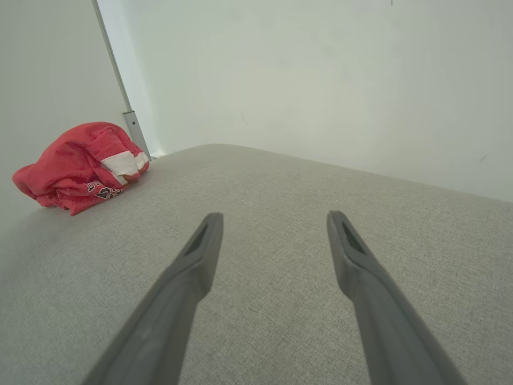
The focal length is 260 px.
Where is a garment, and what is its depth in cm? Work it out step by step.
Pixel: (80, 166)
Endpoints: (41, 205), (127, 134)
Apparent size = √((127 - 41)² + (205 - 134)²) = 112 px
Physical size ≈ 17.1 cm
Distance from the camera = focal length · physical size / apparent size = 260 · 17.1 / 112 = 39.7 cm
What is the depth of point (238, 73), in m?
0.703
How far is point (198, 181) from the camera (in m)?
0.435
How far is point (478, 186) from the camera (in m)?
0.462
